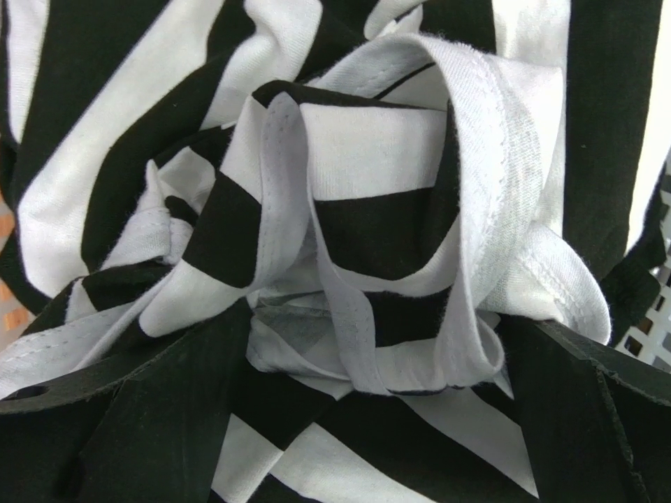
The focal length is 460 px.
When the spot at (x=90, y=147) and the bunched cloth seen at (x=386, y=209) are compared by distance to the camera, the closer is the bunched cloth seen at (x=386, y=209).
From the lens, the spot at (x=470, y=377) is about 101 mm away.
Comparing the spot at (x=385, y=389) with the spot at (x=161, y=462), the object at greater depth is the spot at (x=385, y=389).
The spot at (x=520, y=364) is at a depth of 117 mm.
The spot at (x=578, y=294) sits 107 mm from the camera.
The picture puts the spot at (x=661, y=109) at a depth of 116 mm.
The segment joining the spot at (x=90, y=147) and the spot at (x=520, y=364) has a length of 128 mm.
